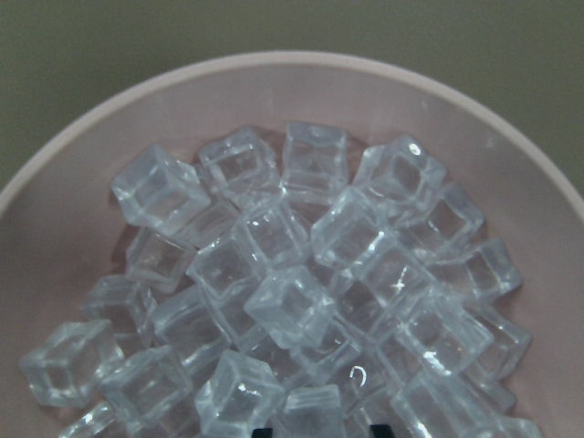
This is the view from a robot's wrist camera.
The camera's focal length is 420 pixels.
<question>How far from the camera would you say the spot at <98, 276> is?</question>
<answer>It's roughly 16.5 centimeters from the lens.</answer>
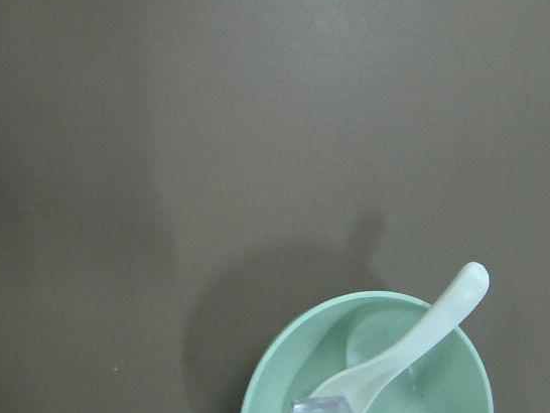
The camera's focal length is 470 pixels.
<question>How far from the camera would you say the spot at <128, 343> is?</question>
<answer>It's roughly 27.1 centimeters from the lens.</answer>
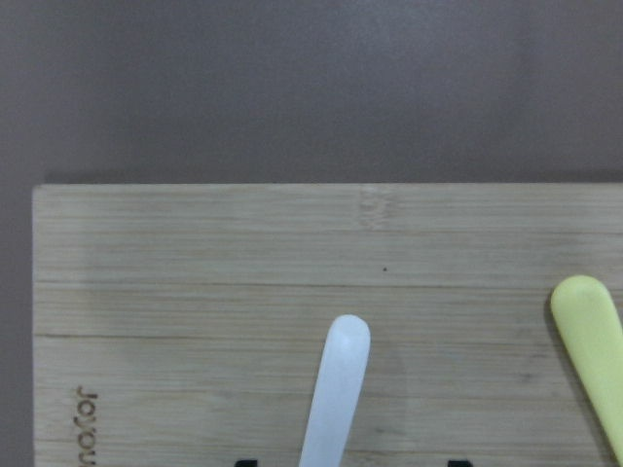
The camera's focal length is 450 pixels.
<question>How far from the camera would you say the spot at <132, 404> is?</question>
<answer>It's roughly 18.7 centimeters from the lens.</answer>
